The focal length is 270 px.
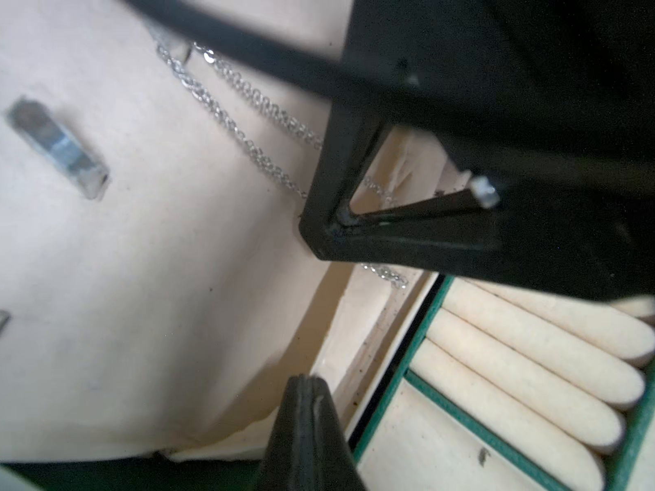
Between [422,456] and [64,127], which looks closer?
[64,127]

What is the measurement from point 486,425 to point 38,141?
0.520 feet

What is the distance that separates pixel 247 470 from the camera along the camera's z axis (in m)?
0.100

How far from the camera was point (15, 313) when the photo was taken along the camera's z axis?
6.3cm

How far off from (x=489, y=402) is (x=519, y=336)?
0.026 metres

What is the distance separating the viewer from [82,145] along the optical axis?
65mm

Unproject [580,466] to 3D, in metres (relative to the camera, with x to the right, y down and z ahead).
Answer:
(0.080, 0.066, 0.096)

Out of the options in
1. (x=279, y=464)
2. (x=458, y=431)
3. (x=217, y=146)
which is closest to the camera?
(x=279, y=464)

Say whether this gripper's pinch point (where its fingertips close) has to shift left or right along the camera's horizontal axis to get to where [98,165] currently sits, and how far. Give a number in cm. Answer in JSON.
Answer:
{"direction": "left", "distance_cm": 5.4}

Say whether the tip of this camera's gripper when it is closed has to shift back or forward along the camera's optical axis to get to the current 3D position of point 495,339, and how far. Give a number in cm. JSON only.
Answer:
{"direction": "forward", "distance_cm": 2.0}

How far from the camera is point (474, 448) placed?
0.349 feet

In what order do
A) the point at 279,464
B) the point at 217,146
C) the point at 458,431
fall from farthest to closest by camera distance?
the point at 458,431
the point at 217,146
the point at 279,464

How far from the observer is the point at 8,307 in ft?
0.205

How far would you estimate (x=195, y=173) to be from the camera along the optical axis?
81 millimetres

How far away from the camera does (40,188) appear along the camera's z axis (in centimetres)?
6.3

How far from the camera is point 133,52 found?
0.068 m

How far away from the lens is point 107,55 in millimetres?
65

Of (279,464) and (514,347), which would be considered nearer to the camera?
(279,464)

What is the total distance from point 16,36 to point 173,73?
32 mm

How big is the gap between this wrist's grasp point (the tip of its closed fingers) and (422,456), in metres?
0.054

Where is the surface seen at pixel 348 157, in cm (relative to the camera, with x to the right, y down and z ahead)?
(0.5, -2.0, 6.7)

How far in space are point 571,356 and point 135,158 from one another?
0.512ft

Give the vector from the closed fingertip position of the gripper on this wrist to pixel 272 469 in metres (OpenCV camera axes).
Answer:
(-0.005, -0.002, -0.036)

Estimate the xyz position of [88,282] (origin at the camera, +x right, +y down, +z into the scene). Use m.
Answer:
(-0.065, 0.009, 0.071)

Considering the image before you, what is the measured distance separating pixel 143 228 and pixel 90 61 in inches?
1.60

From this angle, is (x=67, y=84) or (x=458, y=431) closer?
(x=67, y=84)

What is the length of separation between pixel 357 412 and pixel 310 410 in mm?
40
